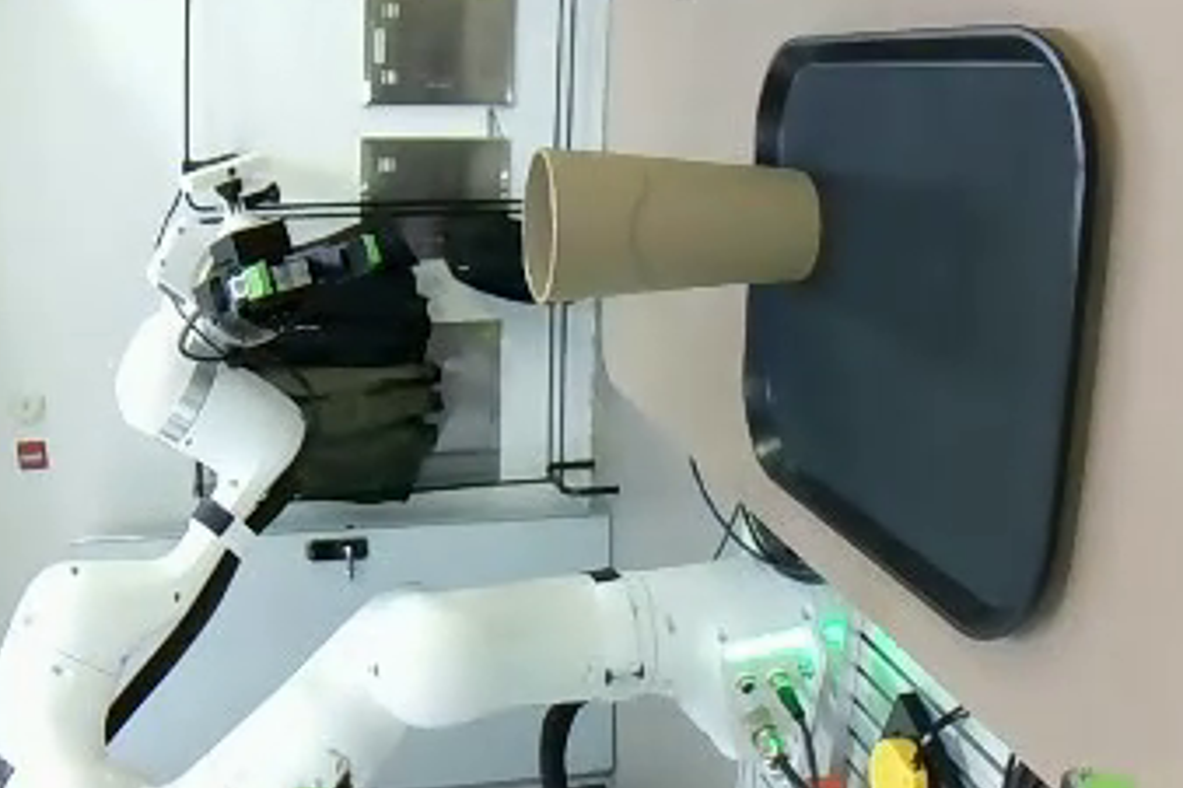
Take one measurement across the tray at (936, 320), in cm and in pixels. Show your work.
Physical size ≈ 26.5 cm
Edge pixels: (910, 589), (938, 30)
Size in the image = √((938 - 910)² + (589 - 30)²) = 560 px
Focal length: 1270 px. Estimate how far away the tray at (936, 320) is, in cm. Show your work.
Distance = focal length · physical size / size in the image = 1270 · 26.5 / 560 = 60.1 cm
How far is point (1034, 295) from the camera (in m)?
0.51
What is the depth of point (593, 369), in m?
4.61
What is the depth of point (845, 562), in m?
0.70
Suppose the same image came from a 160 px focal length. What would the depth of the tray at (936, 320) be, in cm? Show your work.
Distance = focal length · physical size / size in the image = 160 · 26.5 / 560 = 7.6 cm
